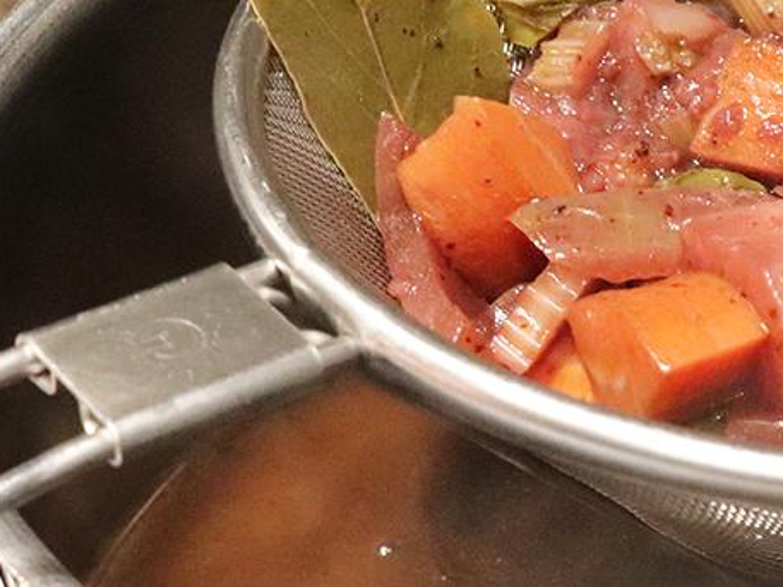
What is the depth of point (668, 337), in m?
0.334
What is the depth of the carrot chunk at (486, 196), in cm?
35.9
